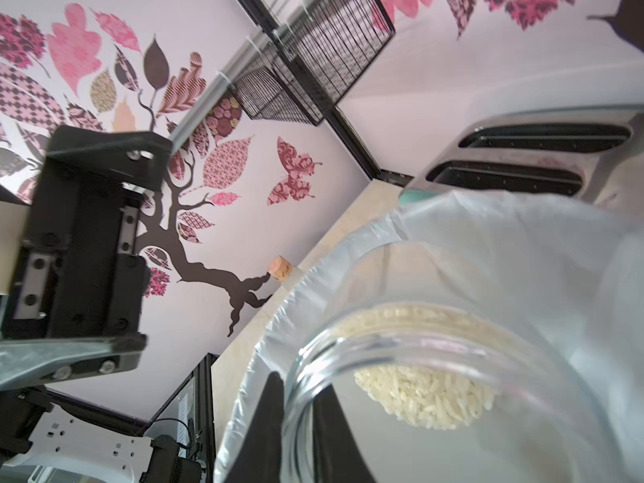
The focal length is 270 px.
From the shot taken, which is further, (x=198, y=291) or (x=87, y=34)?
(x=198, y=291)

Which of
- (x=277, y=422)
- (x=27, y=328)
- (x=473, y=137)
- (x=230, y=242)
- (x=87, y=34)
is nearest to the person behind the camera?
(x=277, y=422)

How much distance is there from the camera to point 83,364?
0.144 metres

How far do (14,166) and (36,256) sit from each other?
59.7cm

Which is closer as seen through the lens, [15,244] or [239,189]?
[15,244]

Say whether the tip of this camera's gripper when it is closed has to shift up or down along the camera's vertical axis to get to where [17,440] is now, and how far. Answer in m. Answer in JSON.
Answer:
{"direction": "down", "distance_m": 0.211}

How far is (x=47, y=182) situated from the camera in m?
0.144

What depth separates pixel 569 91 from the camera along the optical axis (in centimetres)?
31.4

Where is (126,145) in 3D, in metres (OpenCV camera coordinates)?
(-0.119, -0.054, 0.153)

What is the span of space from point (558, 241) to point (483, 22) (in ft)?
0.913

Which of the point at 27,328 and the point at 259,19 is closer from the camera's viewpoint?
the point at 27,328

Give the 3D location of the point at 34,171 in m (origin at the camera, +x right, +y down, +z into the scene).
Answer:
(-0.599, -0.135, 0.507)

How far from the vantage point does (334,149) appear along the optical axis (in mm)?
761

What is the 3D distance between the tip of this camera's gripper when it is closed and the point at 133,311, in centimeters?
13.7

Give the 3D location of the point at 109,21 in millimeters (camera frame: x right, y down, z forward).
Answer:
(-412, -397, 477)

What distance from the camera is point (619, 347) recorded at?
0.151 meters

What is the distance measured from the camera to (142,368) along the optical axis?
29.85 inches

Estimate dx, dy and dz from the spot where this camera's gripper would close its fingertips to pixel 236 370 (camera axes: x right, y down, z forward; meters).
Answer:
(-0.217, 0.263, 0.596)

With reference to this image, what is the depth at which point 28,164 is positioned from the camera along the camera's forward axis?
1.641 feet

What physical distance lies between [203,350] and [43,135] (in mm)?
642

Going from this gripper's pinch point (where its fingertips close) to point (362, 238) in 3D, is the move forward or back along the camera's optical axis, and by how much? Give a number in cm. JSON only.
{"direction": "forward", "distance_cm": 13.7}

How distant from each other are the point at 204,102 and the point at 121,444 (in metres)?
0.635

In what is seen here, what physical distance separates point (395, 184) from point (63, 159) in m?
0.670

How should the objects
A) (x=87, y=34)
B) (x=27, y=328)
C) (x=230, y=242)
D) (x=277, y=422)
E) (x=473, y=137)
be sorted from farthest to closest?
(x=230, y=242)
(x=87, y=34)
(x=473, y=137)
(x=27, y=328)
(x=277, y=422)

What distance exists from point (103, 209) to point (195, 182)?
523mm

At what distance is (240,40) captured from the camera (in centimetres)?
57.6

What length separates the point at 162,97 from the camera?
0.555 m
